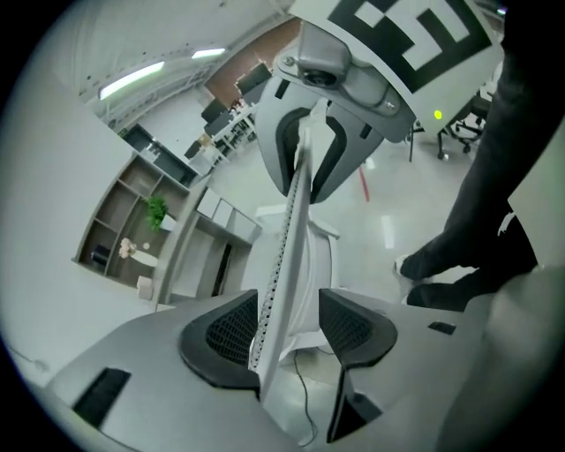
Which is further into the scene, the thin perforated backrest at (293, 222) or point (193, 192)?
Point (193, 192) is deeper.

Which is further into the scene, point (239, 196) or point (236, 286)?
Point (239, 196) is deeper.

Which is further into the scene, point (167, 197) or point (386, 270)?
Point (167, 197) is deeper.

Which is further into the scene, point (407, 219) or point (210, 269)?
Point (210, 269) is deeper.

Compute the norm of the vector from the thin perforated backrest at (293, 222) to point (167, 197). No need to be exact.
They're about 1.31 m apart.

